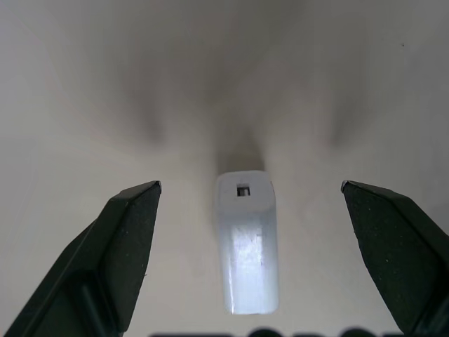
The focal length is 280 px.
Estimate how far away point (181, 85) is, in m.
0.114
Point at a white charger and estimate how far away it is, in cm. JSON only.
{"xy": [244, 246], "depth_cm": 10.2}
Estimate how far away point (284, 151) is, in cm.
12.4
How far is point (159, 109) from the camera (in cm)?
11.8
